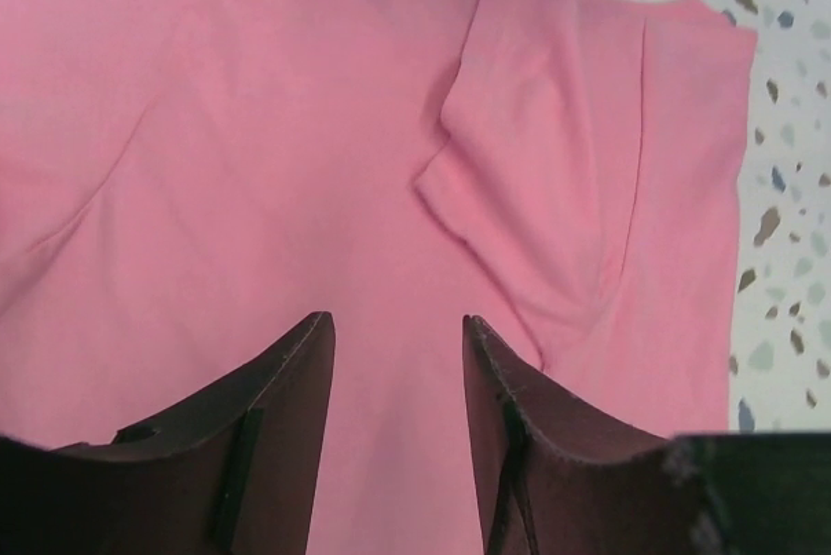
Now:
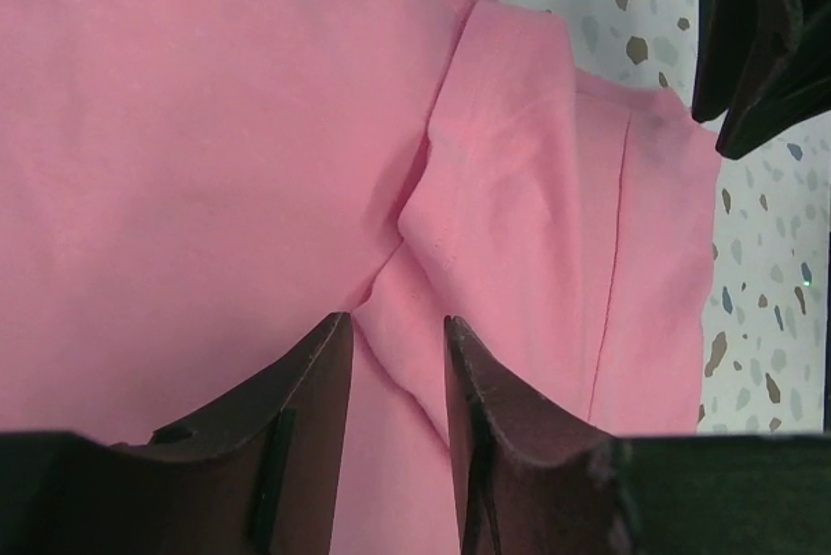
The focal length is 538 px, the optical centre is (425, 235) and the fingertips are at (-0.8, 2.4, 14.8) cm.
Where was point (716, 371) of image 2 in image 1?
[767, 241]
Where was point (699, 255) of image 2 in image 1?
[734, 135]
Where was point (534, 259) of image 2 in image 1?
[552, 137]
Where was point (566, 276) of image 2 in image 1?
[580, 148]
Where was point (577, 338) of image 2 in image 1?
[596, 196]
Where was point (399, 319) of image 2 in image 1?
[450, 188]
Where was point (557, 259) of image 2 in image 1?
[572, 137]
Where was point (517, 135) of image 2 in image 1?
[532, 48]
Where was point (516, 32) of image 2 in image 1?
out of view
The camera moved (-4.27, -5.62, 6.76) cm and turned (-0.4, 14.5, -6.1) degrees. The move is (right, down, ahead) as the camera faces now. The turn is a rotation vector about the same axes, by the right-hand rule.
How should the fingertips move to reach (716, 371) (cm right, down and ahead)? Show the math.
Match in image 1: (767, 241)
Lens distortion: small
With the camera's turn undone = (767, 241) rotated by (0.4, -14.5, 6.1) degrees = (597, 262)
Disparity in x = 597 - 716 = -119 px
Pixels from centre = 597 - 425 = 172 px
Depth = (focal length × move right - pixels from centre × move ahead) / disparity = (538 × (-4.27) - 172 × 6.76) / (-119) = (-2297.26 - 1162.72) / (-119) = -3459.98 / (-119) = 29.1 cm
Right of the camera ≈ 15.9 cm
Down from the camera ≈ 7.4 cm
From the fingertips = (right, down, depth) - fingertips = (15.9, 7.4, 29.1) - (-0.8, 2.4, 14.8) = (16.7, 5.0, 14.3) cm
Would closing now pinch that exact spot? no
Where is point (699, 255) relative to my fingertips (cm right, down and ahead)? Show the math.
Match in image 1: (734, 135)
Lens distortion: small
With the camera's turn undone = (734, 135) rotated by (0.4, -14.5, 6.1) degrees = (581, 165)
Disparity in x = 581 - 699 = -118 px
Pixels from centre = 581 - 425 = 156 px
Depth = (focal length × move right - pixels from centre × move ahead) / disparity = (538 × (-4.27) - 156 × 6.76) / (-118) = (-2297.26 - 1054.56) / (-118) = -3351.82 / (-118) = 28.4 cm
Right of the camera = (x - centre x) × depth / focal length = (699 - 425) × 28.4 / 538 = 14.5 cm
Down from the camera = (y - centre y) × depth / focal length = (255 - 235) × 28.4 / 538 = 1.1 cm
From the fingertips = (right, down, depth) - fingertips = (14.5, 1.1, 28.4) - (-0.8, 2.4, 14.8) = (15.3, -1.3, 13.6) cm
Would closing now pinch that exact spot? no
